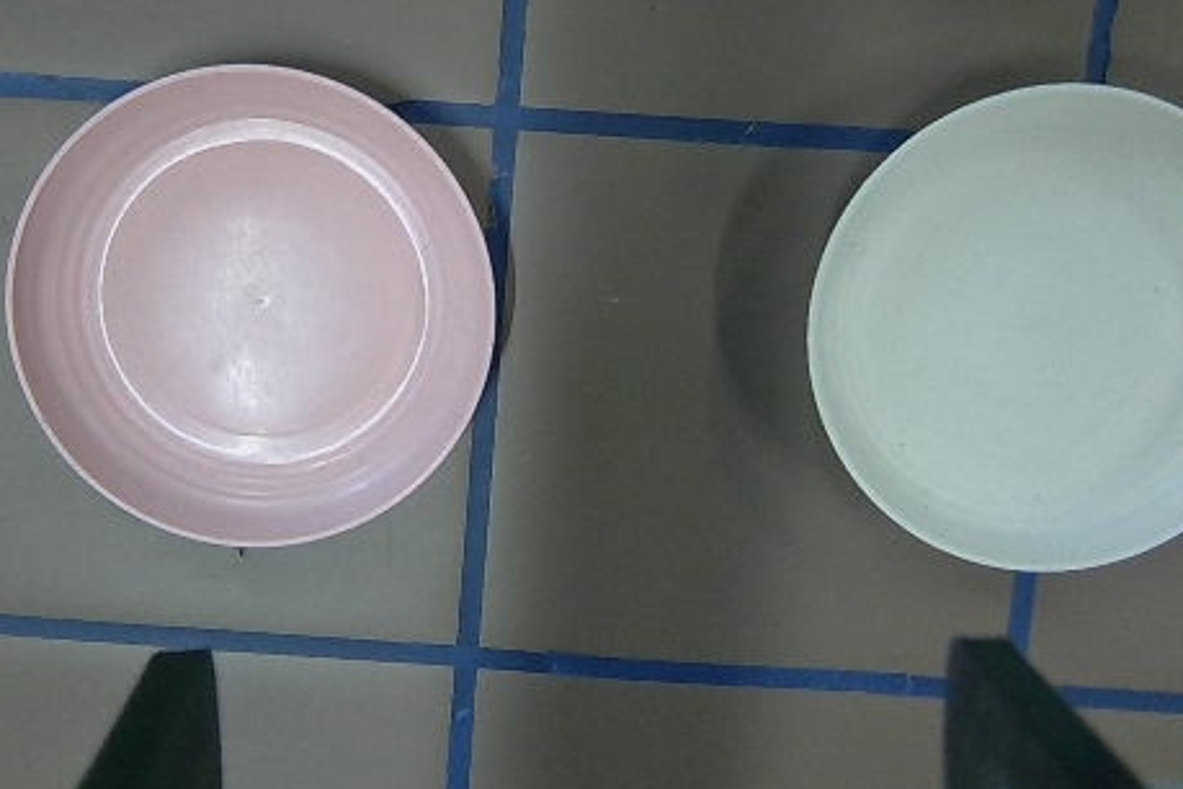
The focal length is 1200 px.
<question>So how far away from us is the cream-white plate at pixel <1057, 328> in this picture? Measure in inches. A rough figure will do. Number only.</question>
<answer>20</answer>
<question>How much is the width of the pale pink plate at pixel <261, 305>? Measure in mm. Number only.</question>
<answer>203</answer>
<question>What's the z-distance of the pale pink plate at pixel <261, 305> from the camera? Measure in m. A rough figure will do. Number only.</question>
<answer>0.51</answer>
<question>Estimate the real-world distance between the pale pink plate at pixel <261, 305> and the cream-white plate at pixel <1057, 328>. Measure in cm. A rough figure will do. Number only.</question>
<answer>34</answer>
